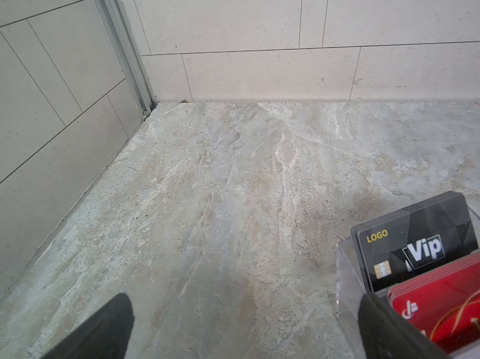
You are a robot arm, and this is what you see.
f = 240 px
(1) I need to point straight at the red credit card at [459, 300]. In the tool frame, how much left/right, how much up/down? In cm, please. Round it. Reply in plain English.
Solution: Aligning the claw with the red credit card at [459, 300] in the tool frame takes 13 centimetres right and 4 centimetres down.
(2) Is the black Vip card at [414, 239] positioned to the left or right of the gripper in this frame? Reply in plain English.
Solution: Going by the photo, right.
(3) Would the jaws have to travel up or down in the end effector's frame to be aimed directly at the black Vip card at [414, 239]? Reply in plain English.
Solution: For pointing at the black Vip card at [414, 239], the required vertical shift in gripper coordinates is down.
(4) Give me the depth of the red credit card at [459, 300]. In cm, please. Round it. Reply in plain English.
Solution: The camera is 14 centimetres from the red credit card at [459, 300].
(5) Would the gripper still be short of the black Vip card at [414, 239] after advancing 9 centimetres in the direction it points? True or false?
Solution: false
